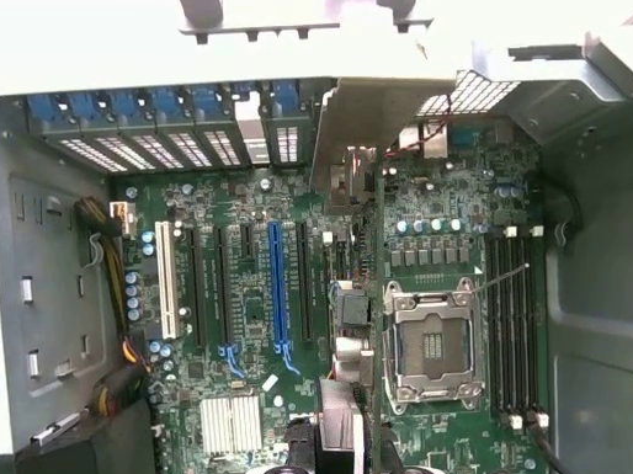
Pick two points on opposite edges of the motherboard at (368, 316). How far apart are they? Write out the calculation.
Physical size ≈ 31.1 cm
Edge pixels: (138, 335), (543, 303)
Size in the image = √((543 - 138)² + (335 - 303)²) = 406 px
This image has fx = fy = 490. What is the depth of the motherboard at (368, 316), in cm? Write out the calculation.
Distance from the camera = focal length · physical size / size in the image = 490 · 31.1 / 406 = 37.5 cm
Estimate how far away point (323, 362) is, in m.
0.371
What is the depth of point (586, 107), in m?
0.256
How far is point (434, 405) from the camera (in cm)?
37.6
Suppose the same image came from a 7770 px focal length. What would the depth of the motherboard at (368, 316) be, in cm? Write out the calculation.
Distance from the camera = focal length · physical size / size in the image = 7770 · 31.1 / 406 = 595.2 cm
